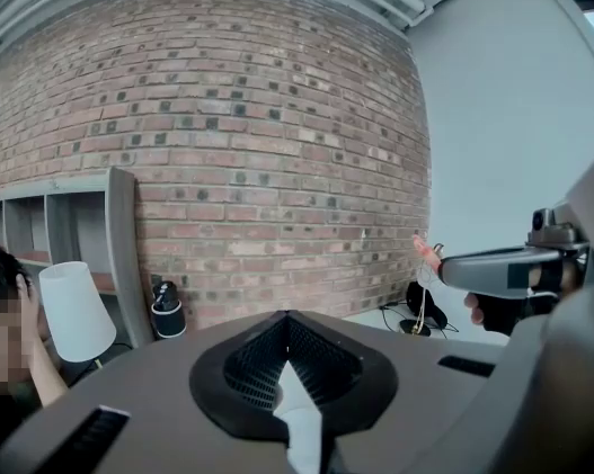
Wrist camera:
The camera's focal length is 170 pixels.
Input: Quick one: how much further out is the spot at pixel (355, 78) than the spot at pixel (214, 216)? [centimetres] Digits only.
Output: 8.3
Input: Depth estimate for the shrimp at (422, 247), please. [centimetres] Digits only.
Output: 14.1
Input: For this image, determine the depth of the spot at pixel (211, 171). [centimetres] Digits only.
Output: 45.9
